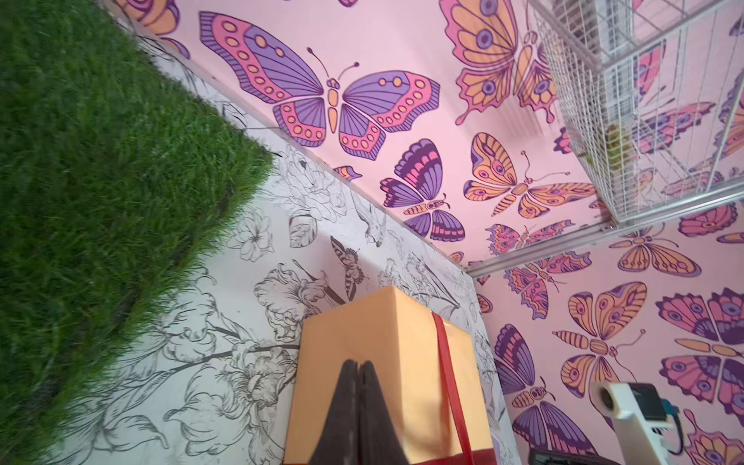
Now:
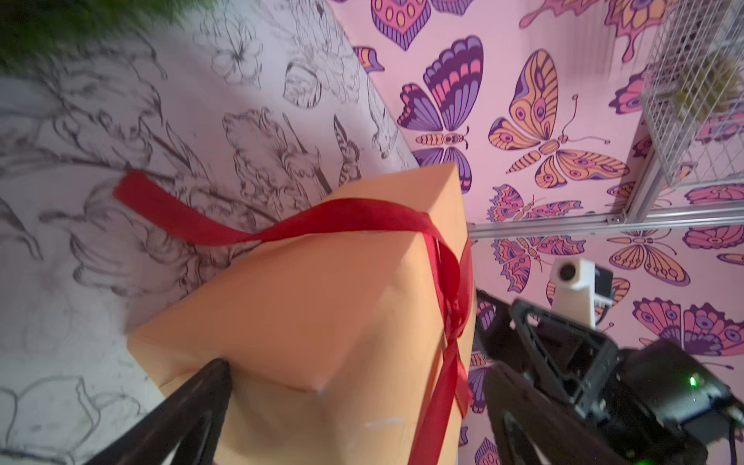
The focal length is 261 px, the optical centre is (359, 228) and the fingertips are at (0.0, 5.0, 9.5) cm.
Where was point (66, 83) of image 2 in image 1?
[165, 321]
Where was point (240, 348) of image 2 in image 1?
out of view
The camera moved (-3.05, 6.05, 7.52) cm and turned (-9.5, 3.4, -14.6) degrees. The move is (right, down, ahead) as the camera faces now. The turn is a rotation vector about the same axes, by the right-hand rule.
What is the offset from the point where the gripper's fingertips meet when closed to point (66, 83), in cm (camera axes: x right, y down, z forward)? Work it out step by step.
In image 1: (165, 321)
Lens distortion: small, but non-square pixels can throw off triangulation
Depth by eye ≈ 12.9 cm
Right of the camera ≈ -14.6 cm
Down from the camera ≈ -6.8 cm
From the fingertips = (right, down, depth) - fingertips = (-14.6, -6.8, 12.9) - (0.0, 5.0, 9.5) = (-14.6, -11.8, 3.4) cm
Between the fingers? no
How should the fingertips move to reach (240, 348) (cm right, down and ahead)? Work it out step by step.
In image 1: out of view, so can't triangulate
Depth by eye ≈ 9.6 cm
Right of the camera ≈ -4.4 cm
Down from the camera ≈ 4.1 cm
From the fingertips = (right, down, depth) - fingertips = (-4.4, 4.1, 9.6) - (0.0, 5.0, 9.5) = (-4.4, -0.9, 0.1) cm
Between the fingers? maybe
